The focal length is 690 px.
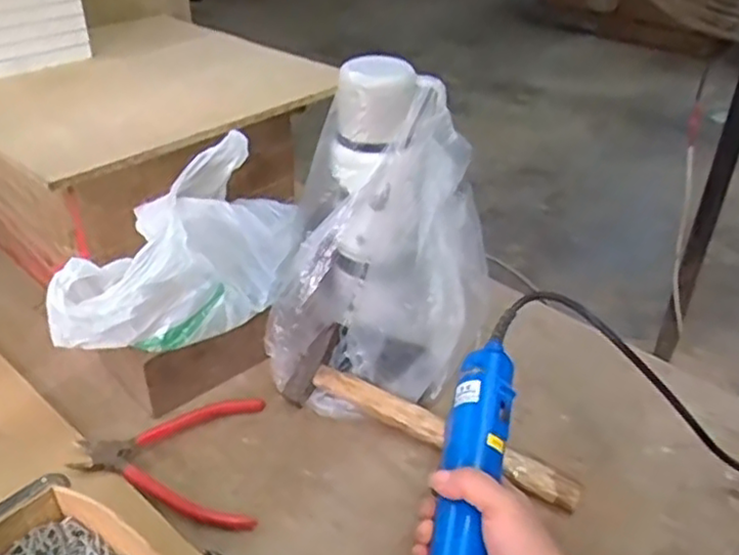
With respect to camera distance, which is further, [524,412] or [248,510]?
[524,412]

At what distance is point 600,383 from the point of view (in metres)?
0.614

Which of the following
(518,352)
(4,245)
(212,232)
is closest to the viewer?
(212,232)

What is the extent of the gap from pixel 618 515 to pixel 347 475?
0.200m

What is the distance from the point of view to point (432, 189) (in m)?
0.532

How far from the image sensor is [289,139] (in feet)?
2.225

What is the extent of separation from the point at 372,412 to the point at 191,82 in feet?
1.215

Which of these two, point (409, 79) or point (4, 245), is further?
point (4, 245)

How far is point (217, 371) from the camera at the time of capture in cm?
59.8

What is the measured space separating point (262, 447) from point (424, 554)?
0.559 ft

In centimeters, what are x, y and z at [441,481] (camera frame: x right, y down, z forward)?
(4.6, 12.9, 43.7)

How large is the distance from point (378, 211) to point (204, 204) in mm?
139

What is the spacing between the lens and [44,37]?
0.673 m

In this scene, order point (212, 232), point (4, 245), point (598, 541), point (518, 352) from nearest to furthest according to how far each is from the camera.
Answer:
point (598, 541) < point (212, 232) < point (518, 352) < point (4, 245)

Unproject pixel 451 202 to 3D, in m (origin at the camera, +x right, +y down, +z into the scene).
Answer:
(0.065, -0.060, 0.548)

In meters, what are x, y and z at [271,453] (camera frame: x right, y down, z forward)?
(-0.077, 0.139, 0.547)

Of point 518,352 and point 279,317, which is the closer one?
point 279,317

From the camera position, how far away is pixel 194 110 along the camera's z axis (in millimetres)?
618

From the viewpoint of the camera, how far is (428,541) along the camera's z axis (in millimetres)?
438

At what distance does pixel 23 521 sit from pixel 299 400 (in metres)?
0.222

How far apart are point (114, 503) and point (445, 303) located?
0.285 meters

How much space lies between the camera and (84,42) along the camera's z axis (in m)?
0.702

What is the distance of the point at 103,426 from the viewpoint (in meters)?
0.577
